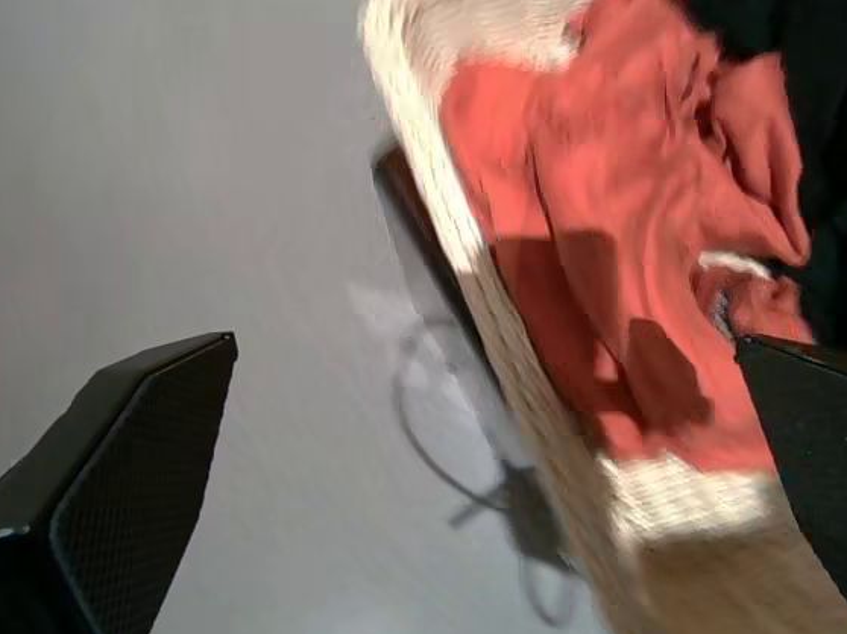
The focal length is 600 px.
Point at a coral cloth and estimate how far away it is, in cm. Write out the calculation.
Pixel: (691, 169)
Edge pixels: (581, 16), (748, 469)
Size in the image = √((748 - 581)² + (469 - 16)²) = 483 px
True size ≈ 22.1 cm
Distance = focal length × true size / size in the image = 600 × 22.1 / 483 = 27.5 cm
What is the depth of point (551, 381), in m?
0.244
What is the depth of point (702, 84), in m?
0.266
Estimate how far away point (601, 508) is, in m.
0.221
